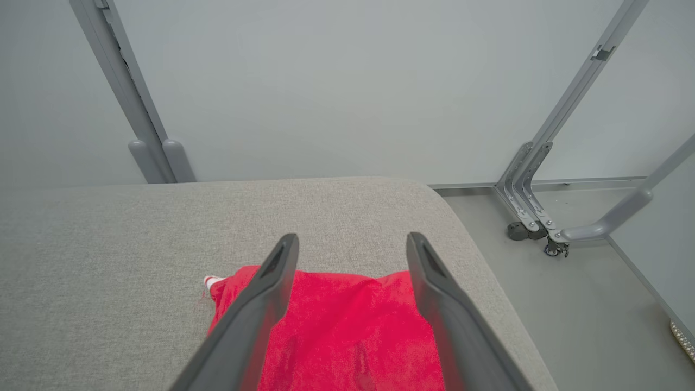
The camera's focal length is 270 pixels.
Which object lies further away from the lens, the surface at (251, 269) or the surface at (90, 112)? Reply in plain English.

The surface at (90, 112) is farther.

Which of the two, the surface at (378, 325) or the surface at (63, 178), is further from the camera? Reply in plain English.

The surface at (63, 178) is more distant.

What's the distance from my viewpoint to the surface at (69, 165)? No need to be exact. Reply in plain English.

I'd estimate 58 centimetres.

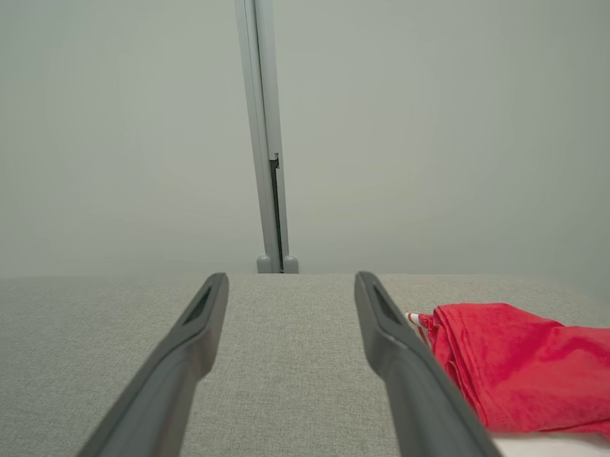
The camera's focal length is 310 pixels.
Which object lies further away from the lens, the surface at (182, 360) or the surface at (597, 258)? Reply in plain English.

The surface at (597, 258) is farther.

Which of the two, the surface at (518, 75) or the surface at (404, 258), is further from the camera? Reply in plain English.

The surface at (404, 258) is more distant.

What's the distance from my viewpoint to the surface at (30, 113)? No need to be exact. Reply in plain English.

I'd estimate 72 centimetres.

